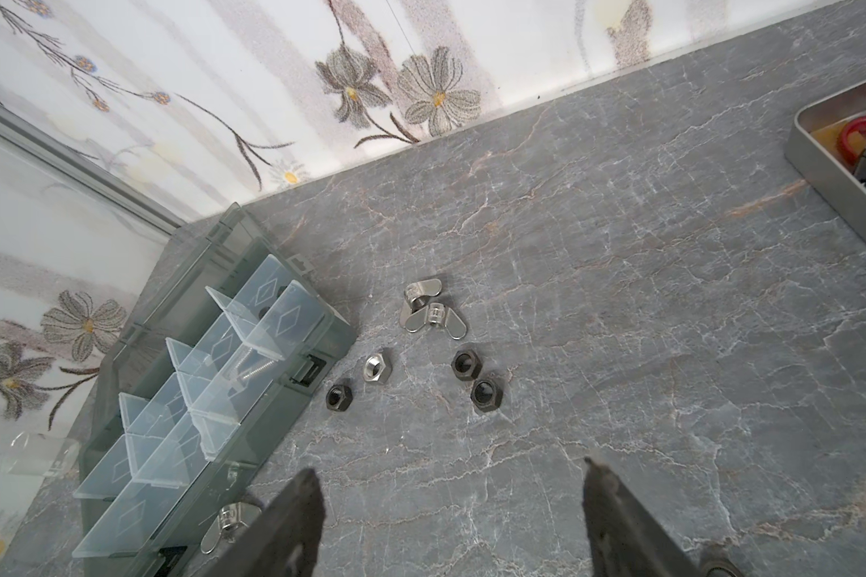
Suppose a fan blew on the metal tray at (810, 144) from the side that faces away from the centre of the picture. Which way would it get pushed, right or left?
left
Sliding the metal tray at (810, 144) straight sideways out of the frame, which way is the longer trip, right or left?
left
